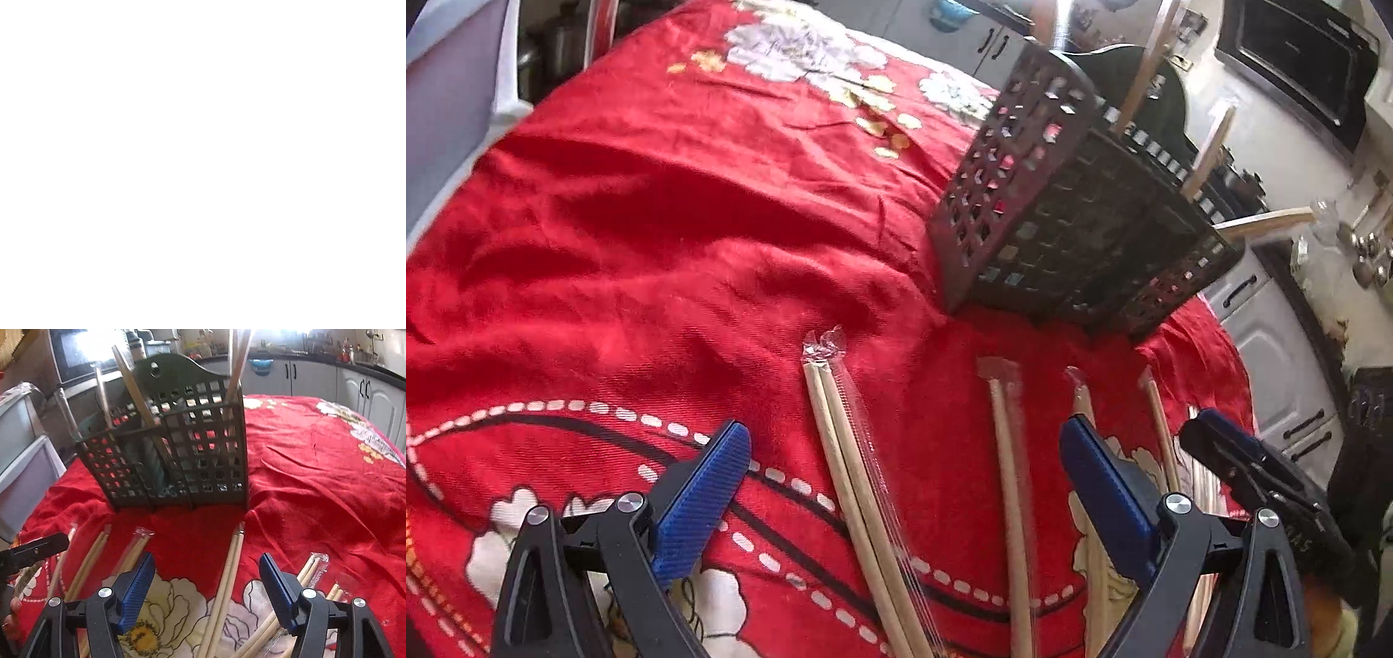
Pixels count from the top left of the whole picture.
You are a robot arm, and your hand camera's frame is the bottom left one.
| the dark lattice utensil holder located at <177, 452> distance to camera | 15.7 cm |
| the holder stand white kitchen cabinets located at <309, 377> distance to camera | 107.8 cm |
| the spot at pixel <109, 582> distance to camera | 14.4 cm |
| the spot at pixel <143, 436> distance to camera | 15.0 cm |
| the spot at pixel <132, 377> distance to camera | 16.5 cm |
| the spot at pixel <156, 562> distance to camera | 15.5 cm |
